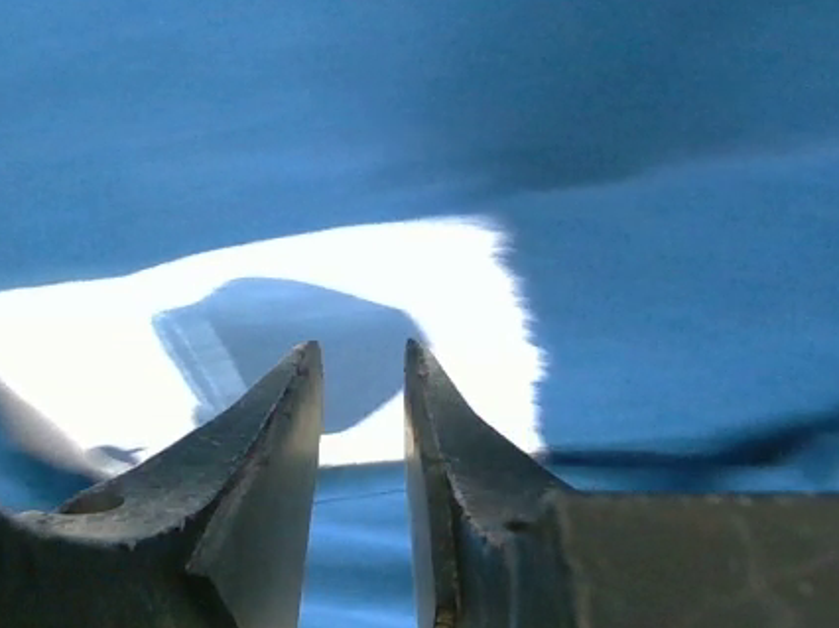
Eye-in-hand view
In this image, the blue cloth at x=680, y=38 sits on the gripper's right.
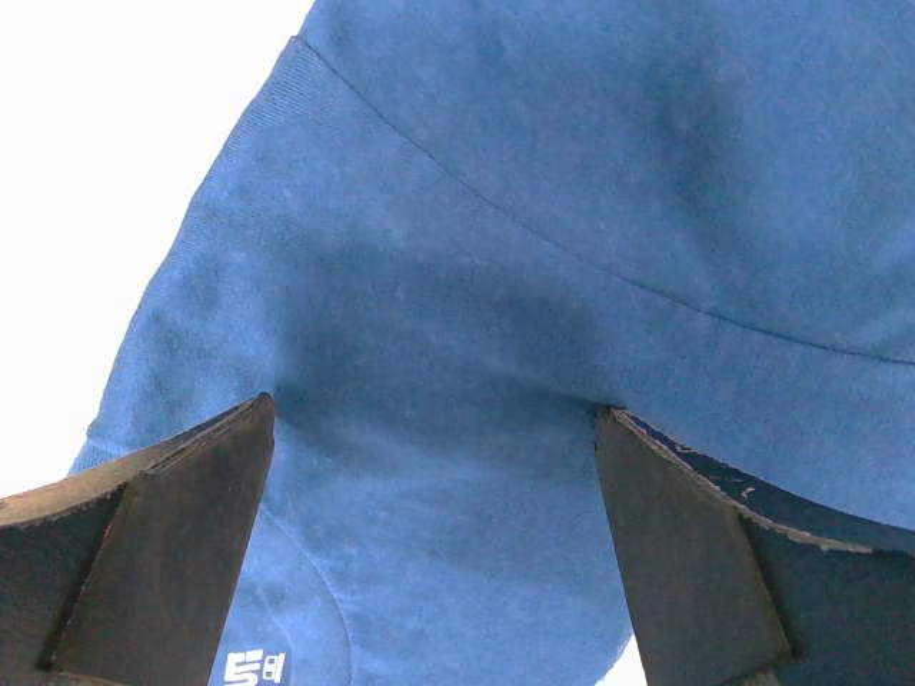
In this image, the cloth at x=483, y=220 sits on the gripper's right.
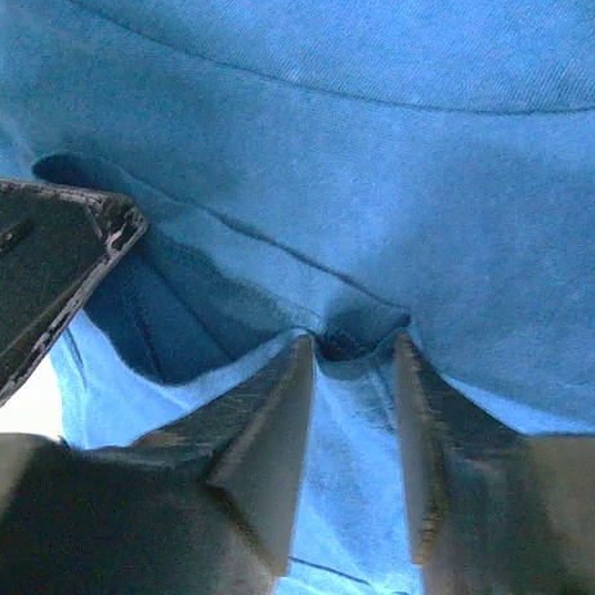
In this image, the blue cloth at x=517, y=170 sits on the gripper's right.
